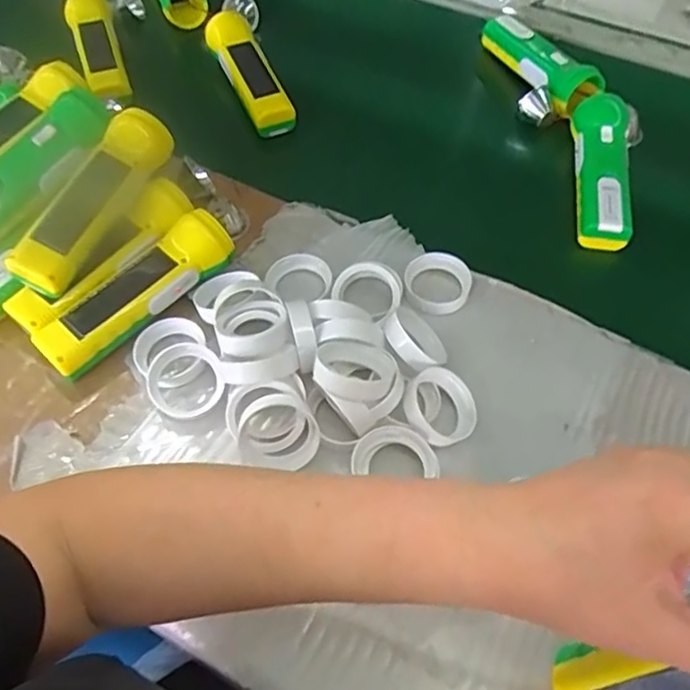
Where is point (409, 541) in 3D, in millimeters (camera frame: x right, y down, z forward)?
(26, 80, 250)

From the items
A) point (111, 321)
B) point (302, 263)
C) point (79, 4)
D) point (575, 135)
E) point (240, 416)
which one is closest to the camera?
point (240, 416)

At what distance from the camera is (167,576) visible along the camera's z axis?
0.26m

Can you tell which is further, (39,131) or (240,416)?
(39,131)

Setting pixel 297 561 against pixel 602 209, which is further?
pixel 602 209

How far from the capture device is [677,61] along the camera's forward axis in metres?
0.71

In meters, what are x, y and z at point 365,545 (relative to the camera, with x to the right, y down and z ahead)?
(0.008, 0.083, 0.254)

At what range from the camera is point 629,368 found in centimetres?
46.1

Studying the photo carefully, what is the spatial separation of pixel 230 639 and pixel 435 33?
2.440 feet

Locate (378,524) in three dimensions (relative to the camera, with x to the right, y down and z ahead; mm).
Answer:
(14, 76, 257)

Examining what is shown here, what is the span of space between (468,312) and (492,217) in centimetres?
27.0

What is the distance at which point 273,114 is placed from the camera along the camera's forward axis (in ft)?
1.99

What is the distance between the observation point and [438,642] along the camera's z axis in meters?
0.35

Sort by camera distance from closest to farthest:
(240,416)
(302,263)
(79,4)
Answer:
(240,416)
(302,263)
(79,4)

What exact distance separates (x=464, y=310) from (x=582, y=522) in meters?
0.27

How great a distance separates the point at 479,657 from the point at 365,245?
32.4 centimetres

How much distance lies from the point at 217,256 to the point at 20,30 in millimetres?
869

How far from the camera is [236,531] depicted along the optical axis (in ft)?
0.87

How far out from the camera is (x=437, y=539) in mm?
248

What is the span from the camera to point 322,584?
0.26 meters

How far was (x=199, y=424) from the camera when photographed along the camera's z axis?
0.44 m

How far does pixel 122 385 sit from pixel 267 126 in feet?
1.01

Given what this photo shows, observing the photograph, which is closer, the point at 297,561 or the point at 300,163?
the point at 297,561
